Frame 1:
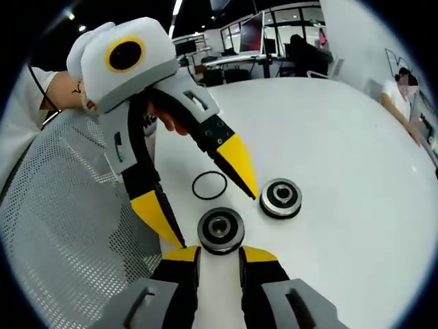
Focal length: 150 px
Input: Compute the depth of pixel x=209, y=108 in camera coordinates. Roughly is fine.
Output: Around 10 cm.
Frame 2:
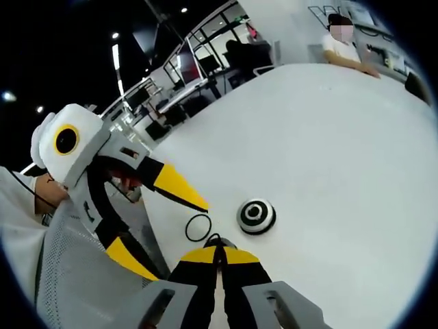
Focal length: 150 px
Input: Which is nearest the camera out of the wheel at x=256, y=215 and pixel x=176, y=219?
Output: The wheel at x=256, y=215.
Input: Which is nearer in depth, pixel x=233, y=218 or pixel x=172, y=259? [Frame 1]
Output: Pixel x=172, y=259.
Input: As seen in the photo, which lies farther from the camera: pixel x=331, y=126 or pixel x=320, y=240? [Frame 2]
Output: Pixel x=331, y=126.
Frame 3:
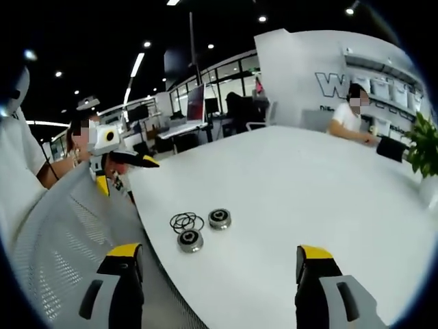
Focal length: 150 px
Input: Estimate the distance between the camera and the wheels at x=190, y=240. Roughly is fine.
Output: Around 20 cm.
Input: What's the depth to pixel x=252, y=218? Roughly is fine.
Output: Around 25 cm.
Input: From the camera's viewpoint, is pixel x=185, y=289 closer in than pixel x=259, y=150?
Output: Yes.
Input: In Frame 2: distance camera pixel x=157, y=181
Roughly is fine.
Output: Around 10 cm.
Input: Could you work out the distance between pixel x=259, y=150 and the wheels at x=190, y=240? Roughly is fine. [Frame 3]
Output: Around 44 cm.
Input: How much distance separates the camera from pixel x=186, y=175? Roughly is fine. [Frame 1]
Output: Around 19 cm.
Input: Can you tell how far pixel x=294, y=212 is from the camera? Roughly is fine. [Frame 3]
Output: Around 24 cm.
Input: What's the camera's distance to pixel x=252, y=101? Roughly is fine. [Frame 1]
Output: Around 32 cm.
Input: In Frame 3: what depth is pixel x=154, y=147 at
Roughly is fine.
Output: Around 294 cm.
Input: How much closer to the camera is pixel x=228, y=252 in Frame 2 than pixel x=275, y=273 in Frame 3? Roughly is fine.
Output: 6 cm.
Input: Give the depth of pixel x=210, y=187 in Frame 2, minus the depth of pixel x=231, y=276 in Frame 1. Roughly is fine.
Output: 13 cm.
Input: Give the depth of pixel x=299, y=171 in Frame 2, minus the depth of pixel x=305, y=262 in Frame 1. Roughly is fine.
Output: 8 cm.
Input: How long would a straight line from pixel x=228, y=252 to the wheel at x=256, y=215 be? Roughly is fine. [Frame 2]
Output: Around 7 cm.
